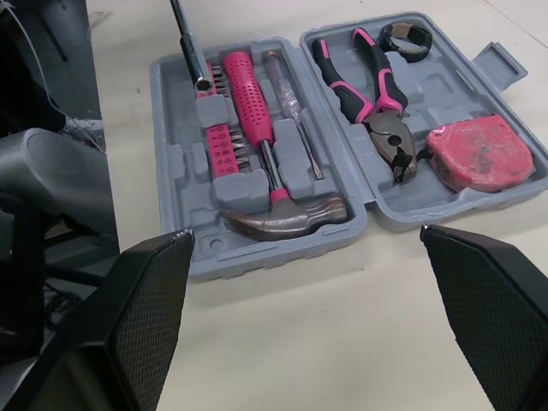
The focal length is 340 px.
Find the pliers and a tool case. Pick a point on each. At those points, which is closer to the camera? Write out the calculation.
Pliers: at (390, 134), depth: about 23.4 cm
Tool case: at (448, 87), depth: about 26.3 cm
Compare the depths: 23.4 < 26.3
Closer to the camera: pliers
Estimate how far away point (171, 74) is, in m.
0.292
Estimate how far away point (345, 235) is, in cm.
19.2
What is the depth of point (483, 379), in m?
0.074
